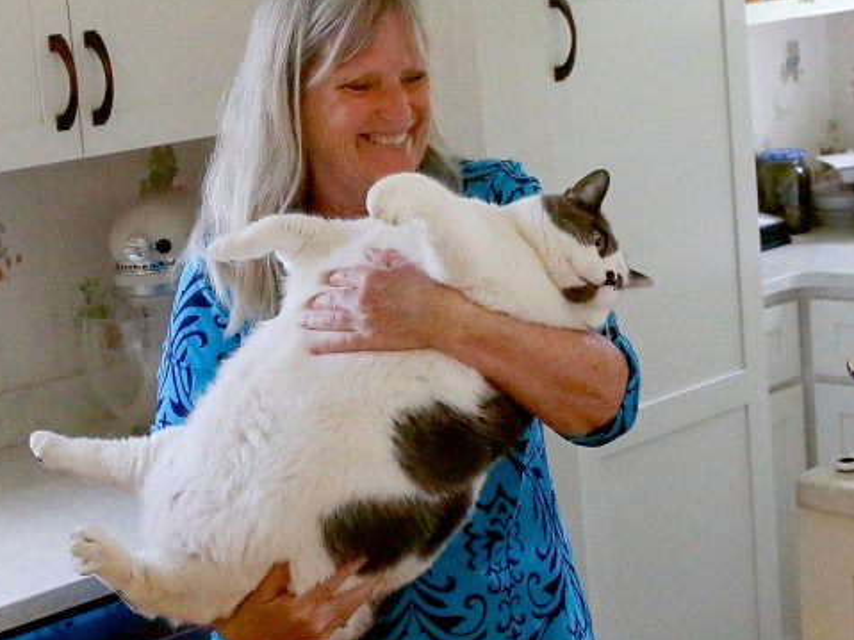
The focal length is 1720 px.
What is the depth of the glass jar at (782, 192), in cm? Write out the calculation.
Opposite edges: (784, 150), (793, 234)
True size ≈ 19.3 cm
Apparent size = √((793 − 784)² + (234 − 150)²) = 84 px
Depth = focal length × true size ÷ apparent size = 1720 × 19.3 ÷ 84 = 395.2 cm
